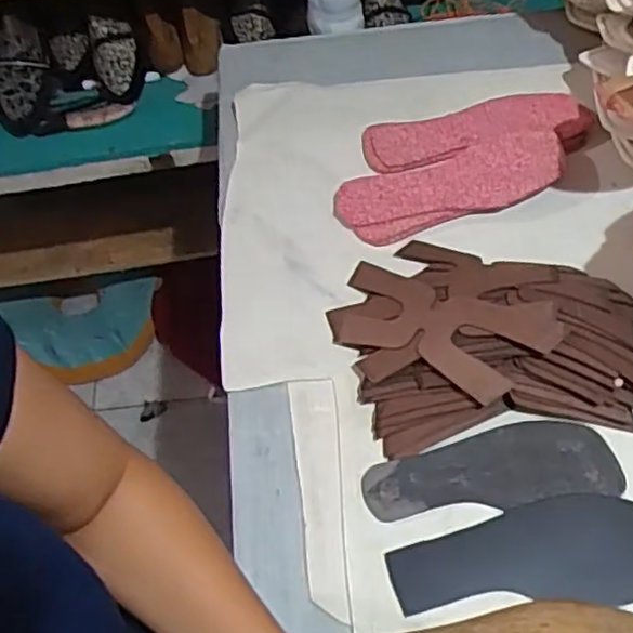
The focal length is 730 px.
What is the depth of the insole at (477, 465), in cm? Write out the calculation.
Edges: (361, 487), (615, 455)
Physical size ≈ 20.7 cm
Apparent size = √((615 - 361)² + (487 - 455)²) = 256 px
Depth = focal length × physical size / apparent size = 730 × 20.7 / 256 = 59.0 cm
